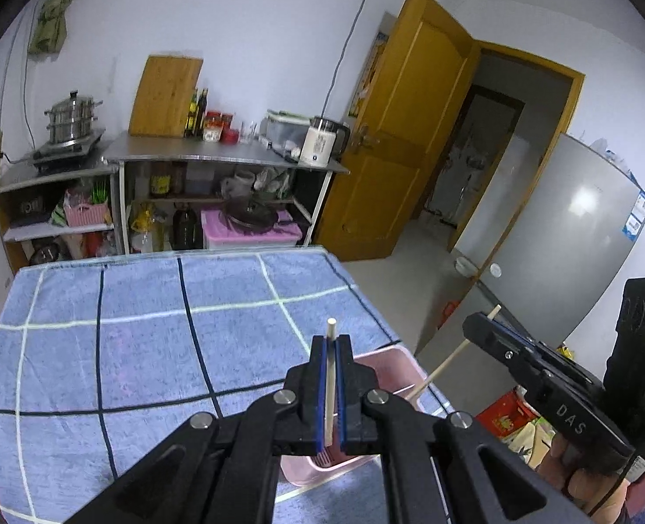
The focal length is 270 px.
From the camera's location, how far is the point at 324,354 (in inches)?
4.18

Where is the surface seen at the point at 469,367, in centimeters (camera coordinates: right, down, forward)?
(71.9, 51.1, 110.2)

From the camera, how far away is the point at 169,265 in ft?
1.502

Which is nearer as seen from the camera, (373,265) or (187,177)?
(187,177)

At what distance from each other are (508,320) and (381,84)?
132.6 cm

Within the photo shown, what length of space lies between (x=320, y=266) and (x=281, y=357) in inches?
10.47

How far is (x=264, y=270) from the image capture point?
0.542m

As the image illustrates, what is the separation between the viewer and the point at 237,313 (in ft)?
1.424

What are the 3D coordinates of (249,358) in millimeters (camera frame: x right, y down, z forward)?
(-108, 142, 372)

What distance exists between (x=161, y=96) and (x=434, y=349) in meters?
1.929

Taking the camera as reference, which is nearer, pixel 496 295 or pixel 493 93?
pixel 496 295

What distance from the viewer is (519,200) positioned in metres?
2.162

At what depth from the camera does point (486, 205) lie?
2.510 metres

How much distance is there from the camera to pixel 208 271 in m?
0.483

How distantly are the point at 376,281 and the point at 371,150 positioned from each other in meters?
0.928

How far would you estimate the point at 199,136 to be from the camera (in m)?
1.225

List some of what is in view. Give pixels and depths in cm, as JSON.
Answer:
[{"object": "blue checked tablecloth", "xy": [127, 345], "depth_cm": 30.7}]
